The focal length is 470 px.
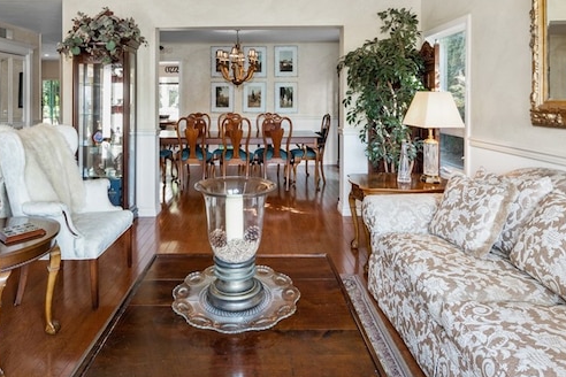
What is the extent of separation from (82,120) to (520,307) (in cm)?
456

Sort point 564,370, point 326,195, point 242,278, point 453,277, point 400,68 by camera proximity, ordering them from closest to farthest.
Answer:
point 564,370 → point 242,278 → point 453,277 → point 400,68 → point 326,195

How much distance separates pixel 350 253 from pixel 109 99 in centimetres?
303

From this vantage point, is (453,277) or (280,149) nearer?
(453,277)

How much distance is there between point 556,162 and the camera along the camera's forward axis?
2.69 meters

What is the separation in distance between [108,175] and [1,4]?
2489 millimetres

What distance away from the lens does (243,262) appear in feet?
5.35

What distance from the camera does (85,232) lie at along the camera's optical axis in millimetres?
2623

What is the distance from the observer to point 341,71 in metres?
5.39

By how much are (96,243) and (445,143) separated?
11.0 ft

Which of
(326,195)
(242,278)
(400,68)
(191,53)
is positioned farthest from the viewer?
(191,53)

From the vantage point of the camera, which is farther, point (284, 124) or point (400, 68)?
point (284, 124)

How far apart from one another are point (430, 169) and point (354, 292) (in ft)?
4.47

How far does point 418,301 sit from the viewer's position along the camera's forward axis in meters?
2.14

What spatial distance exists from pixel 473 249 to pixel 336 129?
8430mm

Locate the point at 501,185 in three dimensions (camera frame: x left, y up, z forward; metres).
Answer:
(-1.09, 0.01, 2.38)

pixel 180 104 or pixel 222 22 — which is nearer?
pixel 222 22

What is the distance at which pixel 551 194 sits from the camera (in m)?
2.14

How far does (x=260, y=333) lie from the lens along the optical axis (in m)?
1.49

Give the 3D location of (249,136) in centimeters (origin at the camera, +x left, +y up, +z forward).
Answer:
(49, 74, 665)

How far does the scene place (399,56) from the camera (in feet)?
14.8

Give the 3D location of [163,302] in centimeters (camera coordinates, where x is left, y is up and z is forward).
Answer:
(45, -43, 172)

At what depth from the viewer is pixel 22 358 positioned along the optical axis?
2.12 metres
